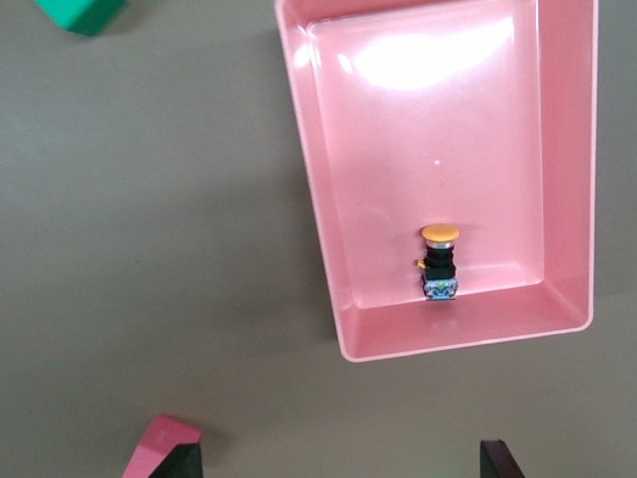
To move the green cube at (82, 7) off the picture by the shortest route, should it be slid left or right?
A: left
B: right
A
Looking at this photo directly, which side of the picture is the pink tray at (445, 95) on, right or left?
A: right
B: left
A
